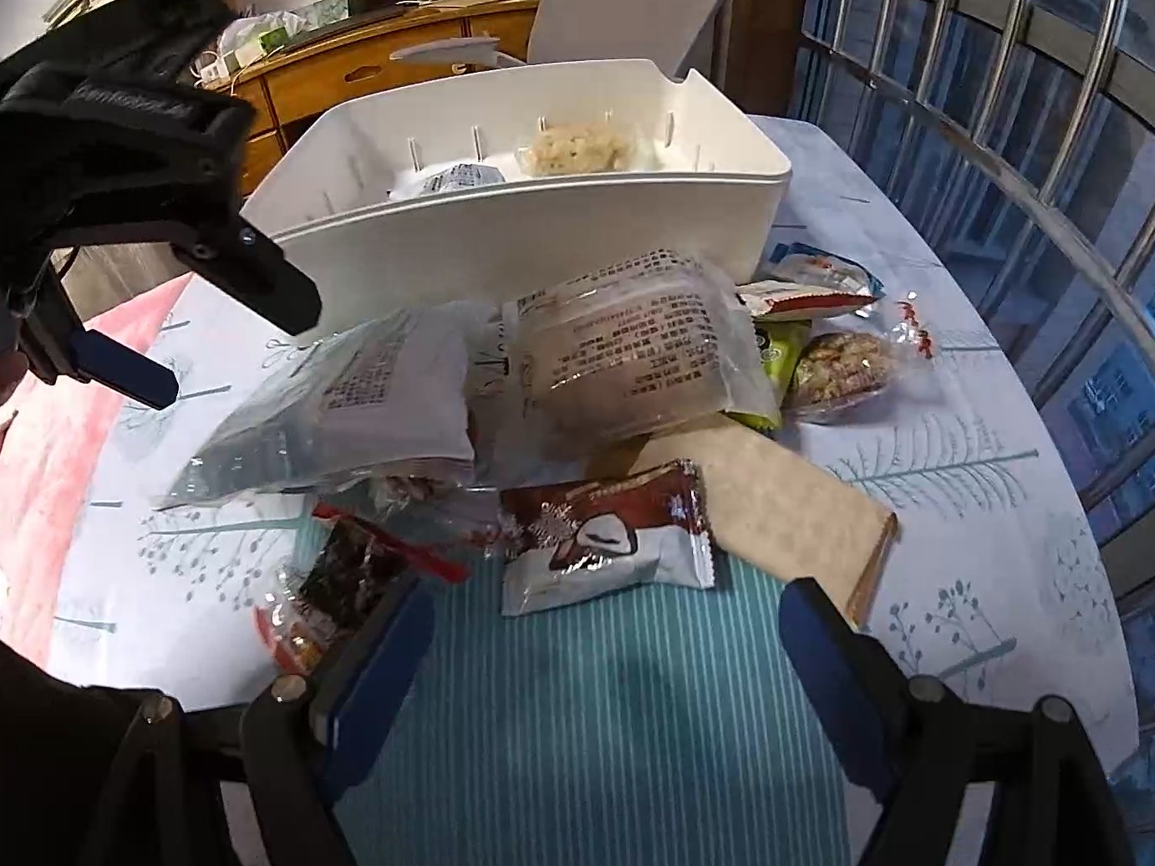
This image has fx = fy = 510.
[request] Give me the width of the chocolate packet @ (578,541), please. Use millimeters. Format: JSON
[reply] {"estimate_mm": 43}
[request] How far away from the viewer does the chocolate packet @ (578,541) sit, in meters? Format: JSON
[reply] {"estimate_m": 0.190}
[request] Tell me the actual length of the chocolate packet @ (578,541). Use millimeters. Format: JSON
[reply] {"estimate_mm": 80}
